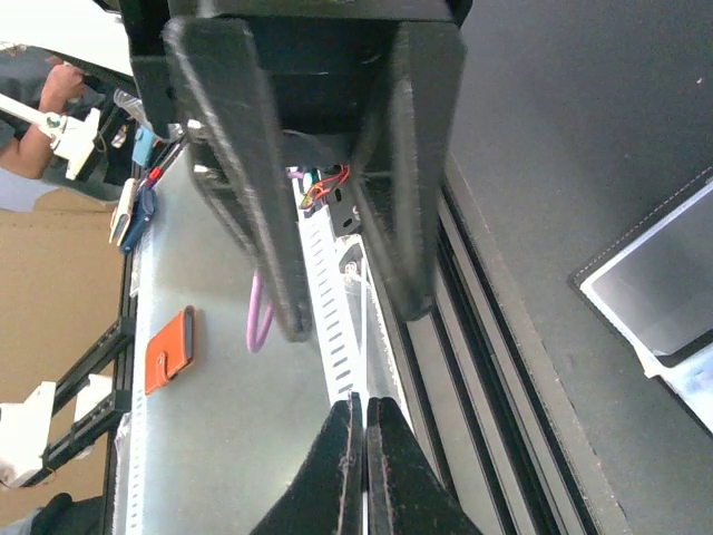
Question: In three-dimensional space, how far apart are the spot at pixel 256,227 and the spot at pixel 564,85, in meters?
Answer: 0.270 m

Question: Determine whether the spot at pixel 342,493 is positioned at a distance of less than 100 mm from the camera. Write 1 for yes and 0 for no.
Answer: 1

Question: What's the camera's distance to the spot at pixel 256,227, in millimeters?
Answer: 107 mm

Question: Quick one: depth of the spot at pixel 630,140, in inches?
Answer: 9.8 in

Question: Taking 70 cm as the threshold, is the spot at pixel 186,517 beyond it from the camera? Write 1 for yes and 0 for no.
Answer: 0

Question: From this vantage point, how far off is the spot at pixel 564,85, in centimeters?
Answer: 28.8 cm

